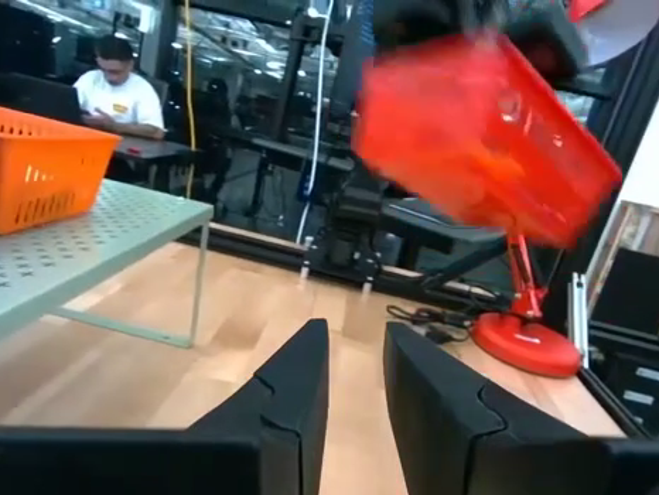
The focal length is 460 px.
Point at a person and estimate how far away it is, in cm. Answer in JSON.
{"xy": [122, 85], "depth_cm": 257.8}
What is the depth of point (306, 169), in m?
1.472
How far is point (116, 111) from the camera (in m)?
2.564
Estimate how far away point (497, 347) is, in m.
0.699
